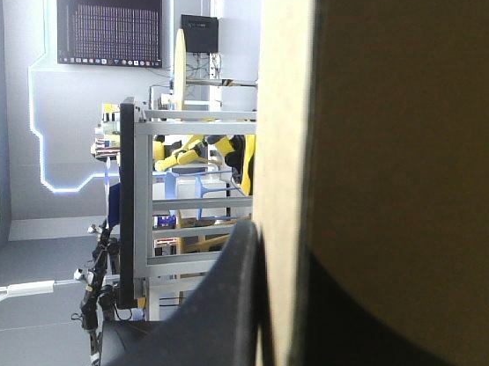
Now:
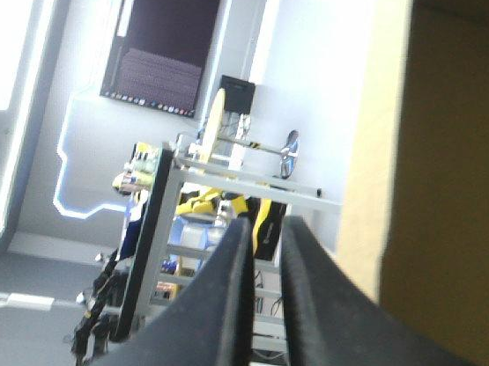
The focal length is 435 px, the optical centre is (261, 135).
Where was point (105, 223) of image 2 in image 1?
[100, 193]
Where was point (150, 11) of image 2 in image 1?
out of view
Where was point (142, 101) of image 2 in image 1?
[104, 60]
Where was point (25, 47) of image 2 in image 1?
out of view
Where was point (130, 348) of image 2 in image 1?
on the gripper
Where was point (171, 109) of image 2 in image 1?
[136, 63]
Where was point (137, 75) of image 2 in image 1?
[91, 33]
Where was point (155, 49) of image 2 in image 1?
[104, 2]
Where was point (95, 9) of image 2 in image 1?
out of view
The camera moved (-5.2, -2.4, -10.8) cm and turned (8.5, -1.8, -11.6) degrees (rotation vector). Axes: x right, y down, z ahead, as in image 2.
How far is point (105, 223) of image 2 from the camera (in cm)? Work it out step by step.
In image 1: (100, 193)
Lens distortion: small
Without the rotation = (100, 193) rotated by (-8.5, 1.8, 11.6) degrees = (96, 226)
Parallax in x = 96 − 105 = -9 px, too small to triangulate
Depth ≈ 487.2 cm
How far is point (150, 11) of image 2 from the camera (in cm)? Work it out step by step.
In image 1: out of view, so can't triangulate
Depth ≈ 468.8 cm
